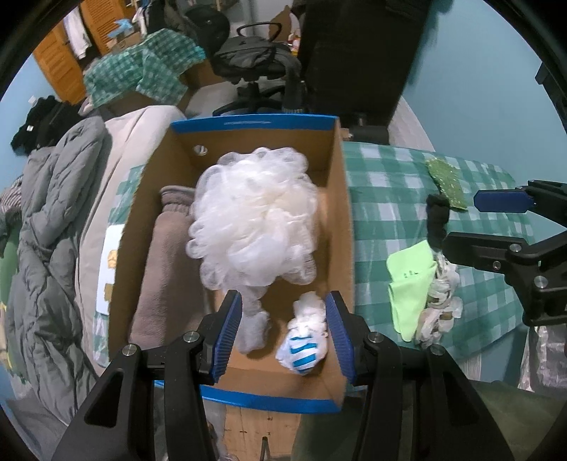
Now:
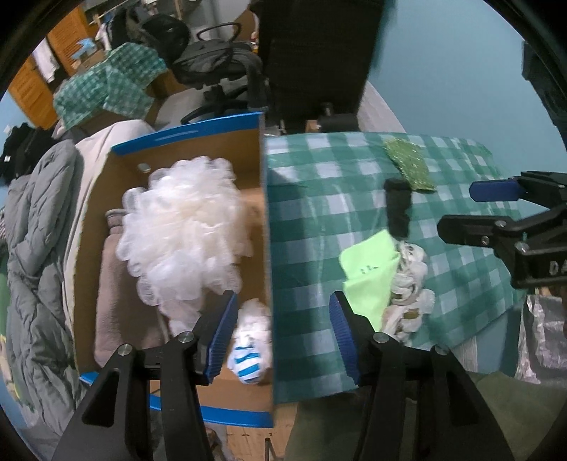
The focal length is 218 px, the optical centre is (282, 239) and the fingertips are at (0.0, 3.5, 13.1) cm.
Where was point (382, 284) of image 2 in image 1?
[421, 288]
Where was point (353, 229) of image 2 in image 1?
[399, 237]
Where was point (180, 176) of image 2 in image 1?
[263, 162]
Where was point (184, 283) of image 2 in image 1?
[262, 268]
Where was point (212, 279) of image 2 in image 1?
[291, 266]
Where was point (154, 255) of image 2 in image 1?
[231, 237]
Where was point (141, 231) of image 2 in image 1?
[219, 211]
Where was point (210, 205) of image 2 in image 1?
[289, 195]
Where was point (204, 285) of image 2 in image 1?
[281, 273]
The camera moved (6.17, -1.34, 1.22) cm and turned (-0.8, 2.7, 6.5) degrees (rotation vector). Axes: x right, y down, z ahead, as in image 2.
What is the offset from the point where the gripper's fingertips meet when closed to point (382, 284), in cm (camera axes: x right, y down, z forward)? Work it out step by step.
In image 1: (421, 288)
Lens distortion: too large to triangulate
Estimated depth ≈ 25.0 cm
Right of the camera ≈ 12.6 cm
Down from the camera ≈ 5.6 cm
Offset = (right, down, depth) − fingertips = (12.6, 5.6, 25.0) − (0.0, 3.5, 13.1) = (12.6, 2.1, 11.9) cm
Would the fingertips close on that exact spot? no
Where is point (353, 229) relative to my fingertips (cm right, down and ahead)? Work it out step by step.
In image 1: (399, 237)
Lens distortion: too large to triangulate
Estimated depth ≈ 29.1 cm
Right of the camera ≈ 9.9 cm
Down from the camera ≈ -1.3 cm
Offset = (right, down, depth) − fingertips = (9.9, -1.3, 29.1) − (0.0, 3.5, 13.1) = (9.9, -4.8, 16.0) cm
Would the fingertips close on that exact spot? no
